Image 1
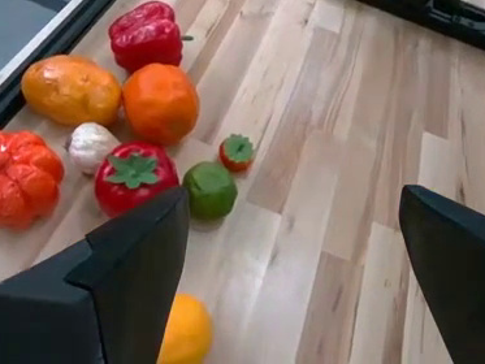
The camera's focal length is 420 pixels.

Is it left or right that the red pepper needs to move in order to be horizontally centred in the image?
right
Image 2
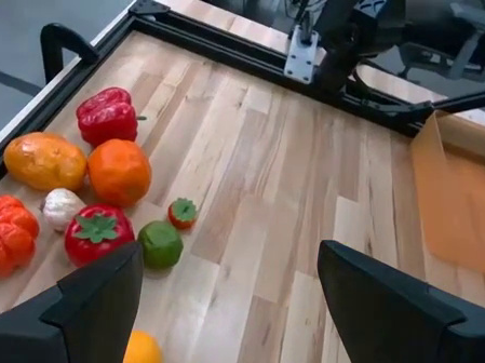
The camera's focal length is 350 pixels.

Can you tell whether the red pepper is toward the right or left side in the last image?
left
